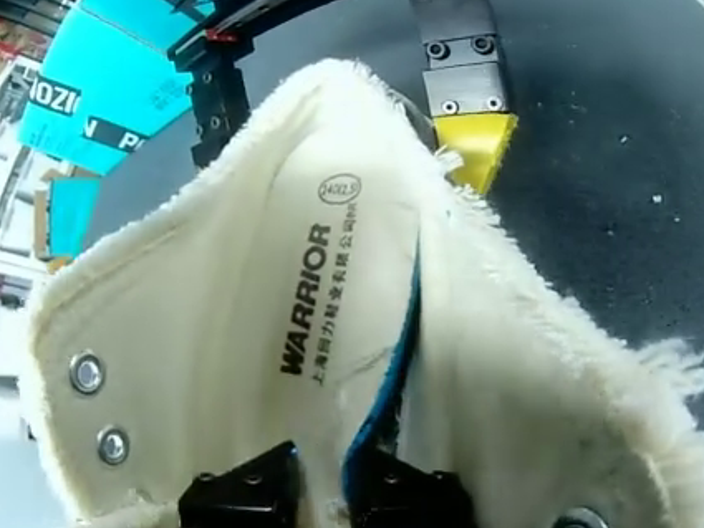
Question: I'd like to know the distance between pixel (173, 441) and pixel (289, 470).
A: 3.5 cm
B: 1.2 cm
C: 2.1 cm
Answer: A

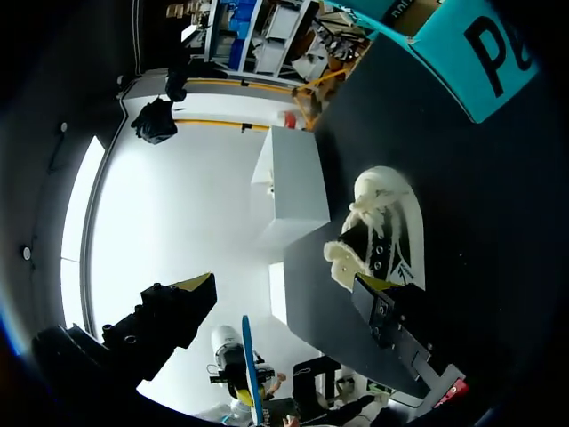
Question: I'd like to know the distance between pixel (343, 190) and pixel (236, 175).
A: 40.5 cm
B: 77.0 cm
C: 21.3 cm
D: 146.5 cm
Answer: D

